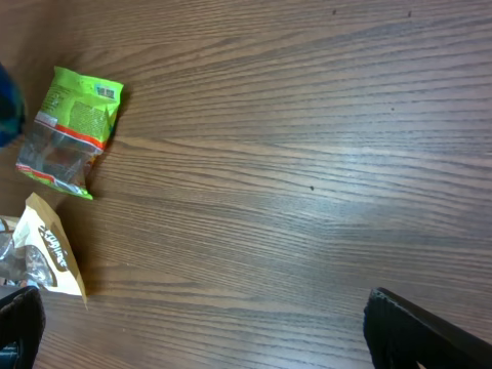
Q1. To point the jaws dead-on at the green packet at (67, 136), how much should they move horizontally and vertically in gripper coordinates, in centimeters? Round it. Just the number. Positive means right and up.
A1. -18, -6

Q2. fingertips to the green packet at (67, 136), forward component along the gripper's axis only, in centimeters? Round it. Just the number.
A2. 35

